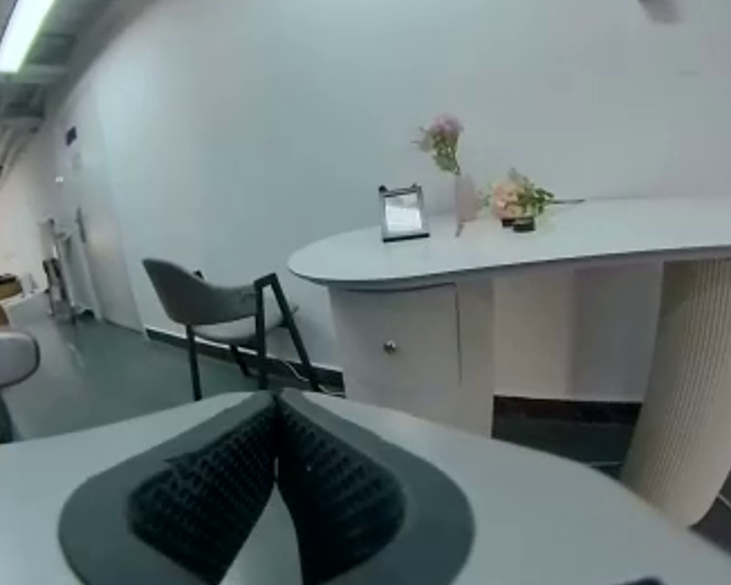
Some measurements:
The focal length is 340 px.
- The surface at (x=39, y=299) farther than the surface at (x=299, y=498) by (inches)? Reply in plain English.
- About 126.9 in.
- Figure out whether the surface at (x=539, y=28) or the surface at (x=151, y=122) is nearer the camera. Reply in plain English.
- I'd say the surface at (x=539, y=28).
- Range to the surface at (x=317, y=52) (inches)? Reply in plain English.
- Estimated at 43.1 in.
